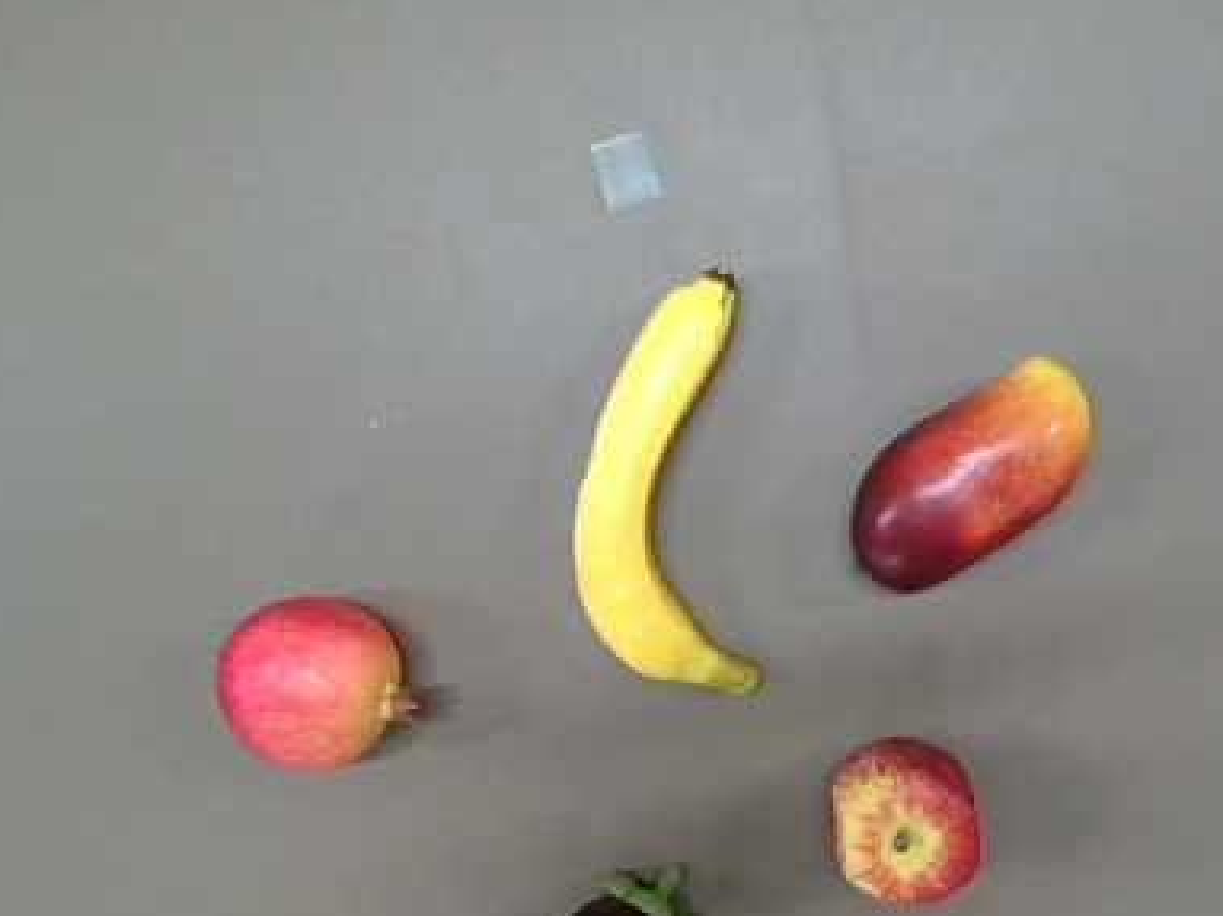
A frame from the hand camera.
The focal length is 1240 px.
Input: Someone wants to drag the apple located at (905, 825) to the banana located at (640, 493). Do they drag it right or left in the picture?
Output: left
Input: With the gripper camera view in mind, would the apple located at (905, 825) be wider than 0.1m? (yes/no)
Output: no
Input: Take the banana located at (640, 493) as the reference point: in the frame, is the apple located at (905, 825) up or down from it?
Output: down
